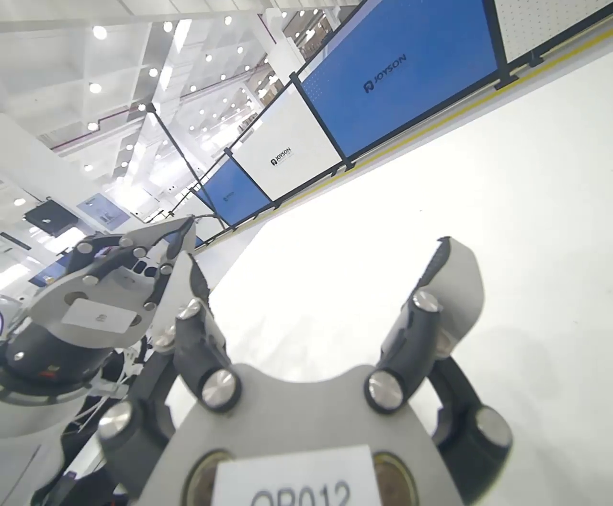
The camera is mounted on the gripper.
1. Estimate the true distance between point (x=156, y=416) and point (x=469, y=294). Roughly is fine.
0.11 metres
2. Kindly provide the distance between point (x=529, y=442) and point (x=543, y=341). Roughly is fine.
0.06 metres
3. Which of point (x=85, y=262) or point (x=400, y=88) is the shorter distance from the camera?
point (x=85, y=262)
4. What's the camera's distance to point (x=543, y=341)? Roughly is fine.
0.14 metres
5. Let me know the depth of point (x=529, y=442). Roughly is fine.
0.11 metres
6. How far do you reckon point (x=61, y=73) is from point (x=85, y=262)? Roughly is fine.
6.00 metres
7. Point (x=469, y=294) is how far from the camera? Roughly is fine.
0.08 metres
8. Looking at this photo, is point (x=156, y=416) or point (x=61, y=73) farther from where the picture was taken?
point (x=61, y=73)
